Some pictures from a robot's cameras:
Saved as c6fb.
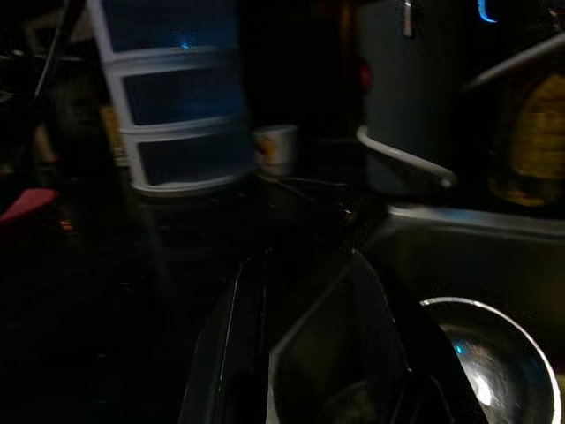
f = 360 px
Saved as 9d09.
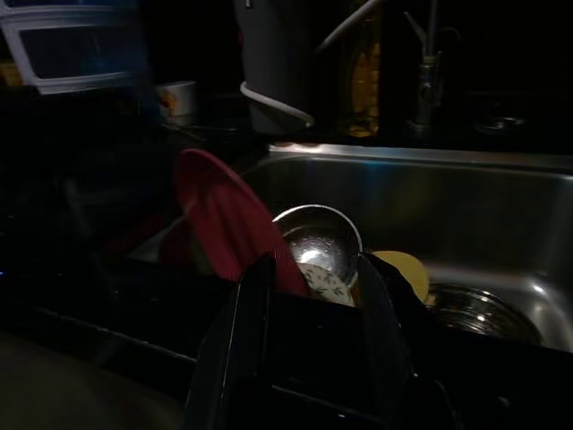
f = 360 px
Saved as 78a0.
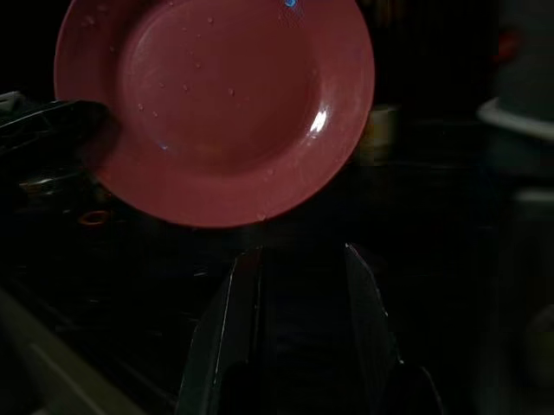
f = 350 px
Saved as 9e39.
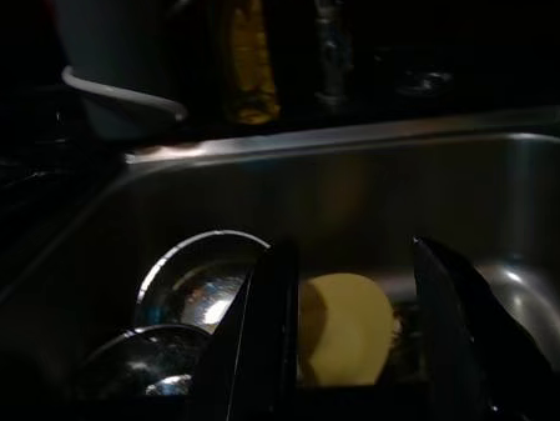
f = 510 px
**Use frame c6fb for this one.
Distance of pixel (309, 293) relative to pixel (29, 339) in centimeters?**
About 21.7cm.

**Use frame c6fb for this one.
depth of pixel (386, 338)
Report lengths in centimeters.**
Somewhere near 7.6cm.

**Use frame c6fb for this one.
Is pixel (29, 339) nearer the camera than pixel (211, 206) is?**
yep

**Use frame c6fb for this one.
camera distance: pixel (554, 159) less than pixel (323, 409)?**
nope

